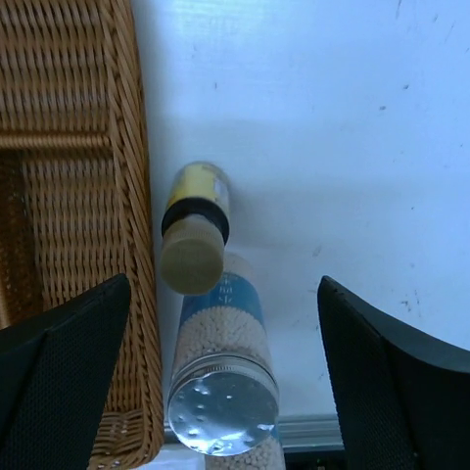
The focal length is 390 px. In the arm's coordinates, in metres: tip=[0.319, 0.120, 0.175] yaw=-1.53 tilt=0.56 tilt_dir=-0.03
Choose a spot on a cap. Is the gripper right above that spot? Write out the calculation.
Cap: pixel (192, 252)
Spot straight below the gripper: (222, 268)
Offset right in the picture ≈ -0.013 m
Offset up in the picture ≈ 0.008 m
Picture right, in the arm's axes = (cos(yaw), sin(yaw)) = (cos(-1.53), sin(-1.53)) = (0.041, -0.999)
Picture up, in the arm's axes = (-sin(yaw), cos(yaw)) = (0.999, 0.041)
Move = offset right * picture right + offset up * picture up = -0.013 * (0.041, -0.999) + 0.008 * (0.999, 0.041) = (0.007, 0.013) m
Goal = tip + move = (0.319, 0.120) + (0.007, 0.013) = (0.326, 0.133) m
Length of the move = sqrt(0.007^2 + 0.013^2) = 0.015 m
Lined up (within 0.02 m)? 0.015 < 0.02, so yes
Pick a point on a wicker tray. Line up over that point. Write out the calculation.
Wicker tray: pixel (35, 117)
Spot straight below the gripper: (222, 268)
Offset right in the picture ≈ -0.134 m
Offset up in the picture ≈ 0.059 m
Picture right, in the arm's axes = (cos(yaw), sin(yaw)) = (cos(-1.53), sin(-1.53)) = (0.041, -0.999)
Picture up, in the arm's axes = (-sin(yaw), cos(yaw)) = (0.999, 0.041)
Move = offset right * picture right + offset up * picture up = -0.134 * (0.041, -0.999) + 0.059 * (0.999, 0.041) = (0.053, 0.136) m
Goal = tip + move = (0.319, 0.120) + (0.053, 0.136) = (0.372, 0.256) m
Length of the move = sqrt(0.053^2 + 0.136^2) = 0.146 m
Lined up before the move (within 0.02 m)? 0.146 >= 0.02, so no
